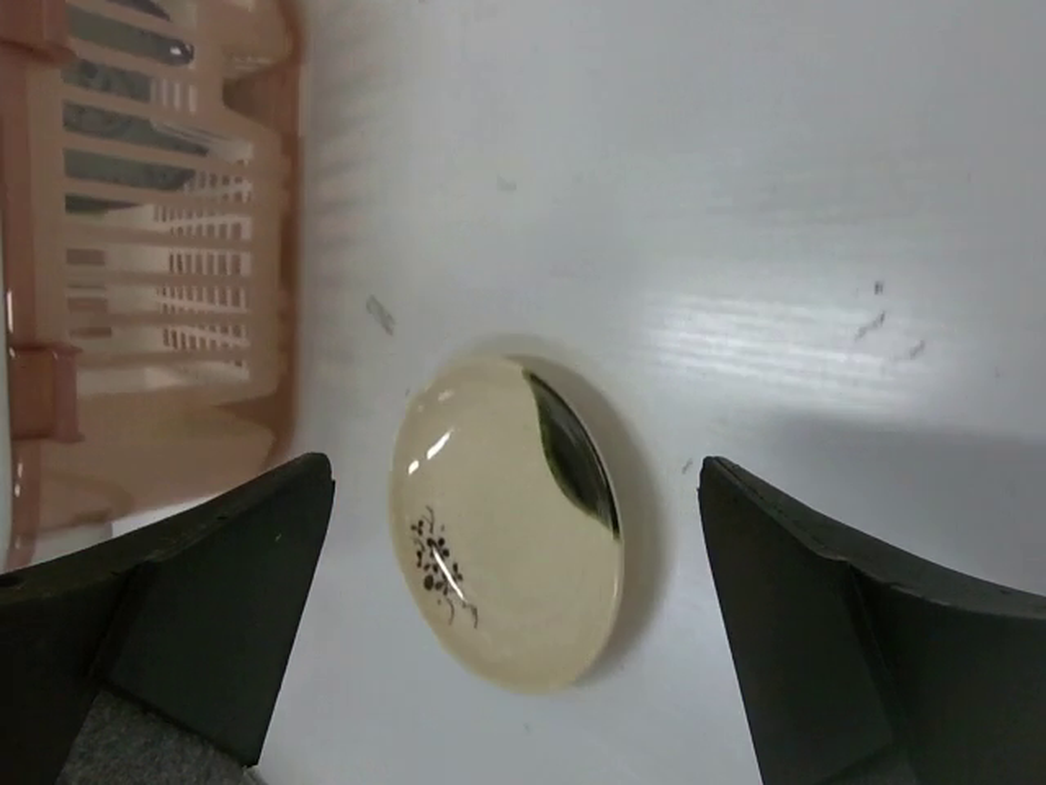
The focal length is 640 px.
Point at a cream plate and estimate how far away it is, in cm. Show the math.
Pixel: (502, 514)
Edges: (444, 373), (568, 683)
Apparent size = √((568 − 444)² + (683 − 373)²) = 334 px
True size ≈ 15.0 cm
Depth = focal length × true size / apparent size = 640 × 15.0 / 334 = 28.7 cm
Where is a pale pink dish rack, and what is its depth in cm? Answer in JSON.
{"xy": [151, 139], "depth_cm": 33.7}
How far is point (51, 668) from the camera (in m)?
0.07
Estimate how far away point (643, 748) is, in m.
0.26
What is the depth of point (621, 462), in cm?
25.7
